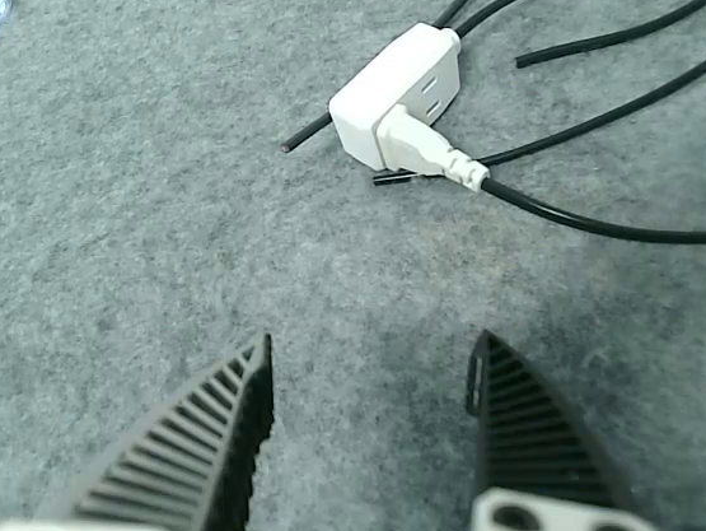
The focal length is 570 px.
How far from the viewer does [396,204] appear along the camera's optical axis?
18.5 cm

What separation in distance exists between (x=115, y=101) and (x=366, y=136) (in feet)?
0.398

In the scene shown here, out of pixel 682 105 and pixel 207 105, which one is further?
pixel 207 105

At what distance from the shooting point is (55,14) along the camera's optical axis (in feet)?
0.867

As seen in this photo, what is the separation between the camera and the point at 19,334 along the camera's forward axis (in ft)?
0.648

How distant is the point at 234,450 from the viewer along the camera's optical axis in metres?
0.094

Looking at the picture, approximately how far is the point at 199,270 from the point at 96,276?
40mm

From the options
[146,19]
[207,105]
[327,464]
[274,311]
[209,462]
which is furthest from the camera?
[146,19]

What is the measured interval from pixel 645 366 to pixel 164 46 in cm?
21.3

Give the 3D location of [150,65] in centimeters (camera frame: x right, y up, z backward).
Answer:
(-8.4, 8.3, -23.6)

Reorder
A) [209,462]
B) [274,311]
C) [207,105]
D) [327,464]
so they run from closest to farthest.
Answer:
[209,462]
[327,464]
[274,311]
[207,105]

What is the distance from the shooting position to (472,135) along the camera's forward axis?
189 millimetres

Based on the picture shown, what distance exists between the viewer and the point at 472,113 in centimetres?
19.2

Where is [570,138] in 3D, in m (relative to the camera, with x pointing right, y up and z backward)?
(0.067, 0.039, -0.180)

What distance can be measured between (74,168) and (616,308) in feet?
0.649

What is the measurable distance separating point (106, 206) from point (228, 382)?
0.426ft

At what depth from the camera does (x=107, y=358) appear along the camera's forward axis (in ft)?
0.611

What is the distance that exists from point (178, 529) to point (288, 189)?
135 millimetres

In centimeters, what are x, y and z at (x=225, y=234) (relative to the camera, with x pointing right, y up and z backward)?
(-4.4, 1.0, -19.5)

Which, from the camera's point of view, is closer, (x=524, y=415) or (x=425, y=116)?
(x=524, y=415)

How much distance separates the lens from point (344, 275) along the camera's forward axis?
0.587 feet

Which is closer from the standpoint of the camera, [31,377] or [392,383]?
[392,383]

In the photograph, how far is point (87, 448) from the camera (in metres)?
0.175
